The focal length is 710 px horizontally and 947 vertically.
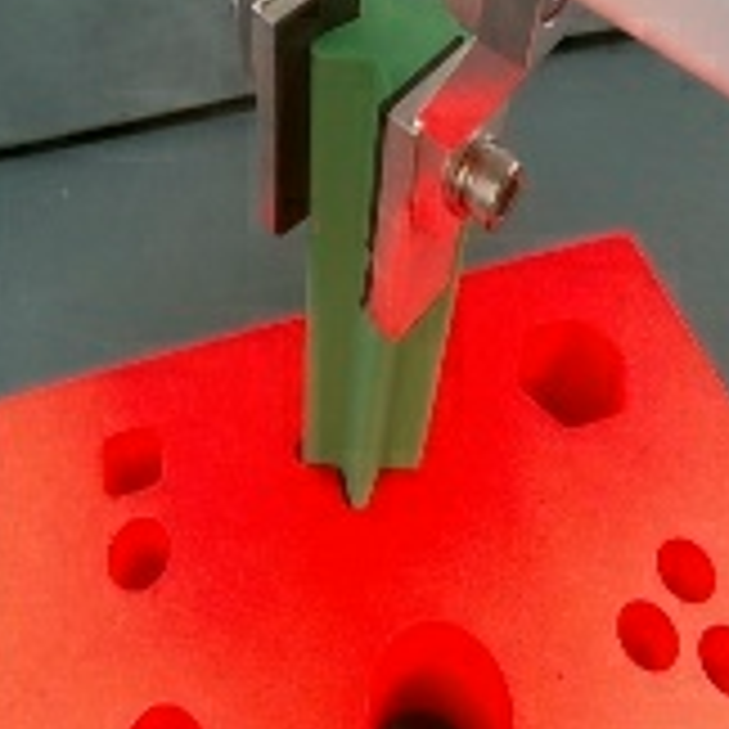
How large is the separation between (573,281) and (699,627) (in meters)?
0.098

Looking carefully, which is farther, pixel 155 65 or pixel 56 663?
pixel 155 65

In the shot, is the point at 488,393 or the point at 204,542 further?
the point at 488,393

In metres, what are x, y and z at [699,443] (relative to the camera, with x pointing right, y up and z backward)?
(0.100, -0.018, -0.219)

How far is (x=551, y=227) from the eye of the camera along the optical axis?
342 mm

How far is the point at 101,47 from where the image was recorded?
36.5 centimetres

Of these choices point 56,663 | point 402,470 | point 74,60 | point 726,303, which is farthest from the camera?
point 74,60

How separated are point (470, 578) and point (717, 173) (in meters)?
0.249

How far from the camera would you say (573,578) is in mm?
195

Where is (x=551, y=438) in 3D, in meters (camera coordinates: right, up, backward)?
(0.056, -0.017, -0.220)

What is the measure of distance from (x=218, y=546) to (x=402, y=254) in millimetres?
101

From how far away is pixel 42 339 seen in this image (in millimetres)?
304

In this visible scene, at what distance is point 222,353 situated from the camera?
0.235 metres

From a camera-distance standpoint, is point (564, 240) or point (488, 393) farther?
point (564, 240)

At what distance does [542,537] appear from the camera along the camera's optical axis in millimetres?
201

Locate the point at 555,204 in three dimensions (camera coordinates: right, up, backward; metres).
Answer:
(0.092, 0.058, -0.350)

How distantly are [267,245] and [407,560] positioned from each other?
0.557 ft

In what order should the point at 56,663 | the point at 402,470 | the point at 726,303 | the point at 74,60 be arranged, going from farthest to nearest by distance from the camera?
the point at 74,60
the point at 726,303
the point at 402,470
the point at 56,663

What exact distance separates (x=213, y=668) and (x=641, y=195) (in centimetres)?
27.2

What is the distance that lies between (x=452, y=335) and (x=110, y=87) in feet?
0.767

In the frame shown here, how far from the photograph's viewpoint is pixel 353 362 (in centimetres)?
16.0

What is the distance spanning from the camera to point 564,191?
0.355m

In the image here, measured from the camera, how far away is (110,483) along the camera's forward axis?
214 mm
